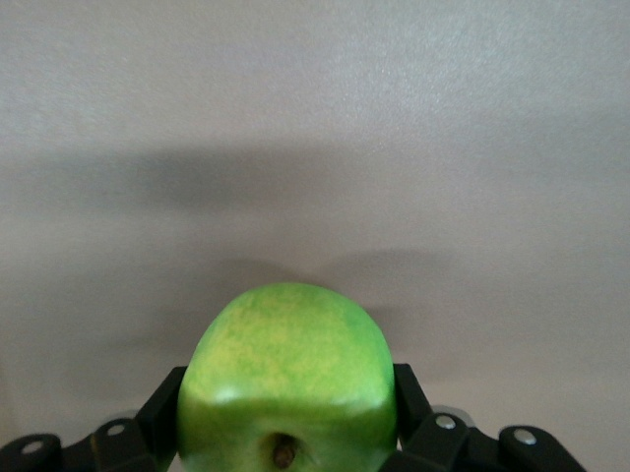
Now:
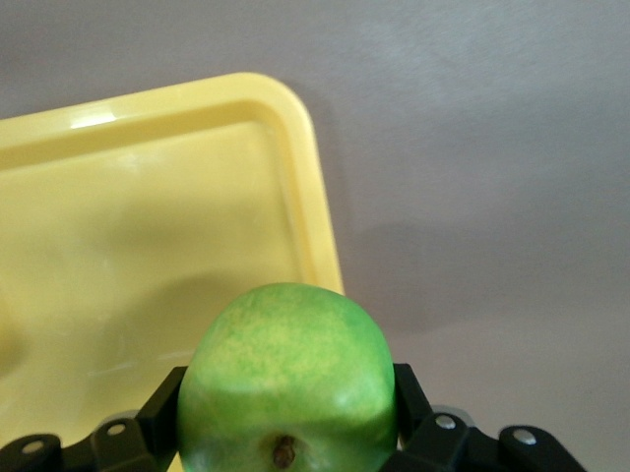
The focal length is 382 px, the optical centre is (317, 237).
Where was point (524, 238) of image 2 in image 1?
[128, 381]
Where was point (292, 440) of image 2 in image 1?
moved
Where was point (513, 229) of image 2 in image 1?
[114, 370]
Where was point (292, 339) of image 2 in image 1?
moved
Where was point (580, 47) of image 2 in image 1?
[174, 183]
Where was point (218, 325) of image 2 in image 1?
moved
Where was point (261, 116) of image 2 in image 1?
out of view
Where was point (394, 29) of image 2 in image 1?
out of view
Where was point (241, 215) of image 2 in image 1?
out of view
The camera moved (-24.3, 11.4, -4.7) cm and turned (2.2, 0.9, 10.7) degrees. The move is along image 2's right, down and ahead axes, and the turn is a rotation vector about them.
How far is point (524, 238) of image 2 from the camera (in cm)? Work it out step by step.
In image 1: (128, 381)
Lens distortion: small
Without the rotation = (128, 381) rotated by (-2.2, -0.9, -10.7) degrees = (149, 433)
Parallax in x = 149 - 524 = -375 px
Pixels from centre = 149 - 317 = -168 px
Depth = (focal length * move right - pixels from centre * move ahead) / parallax = (382 * (-24.3) - (-168) * (-4.7)) / (-375) = (-9282.6 - 789.6) / (-375) = -10072.2 / (-375) = 26.9 cm
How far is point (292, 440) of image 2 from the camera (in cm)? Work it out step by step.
In image 1: it moved, so can't triangulate
Depth ~ 11.5 cm
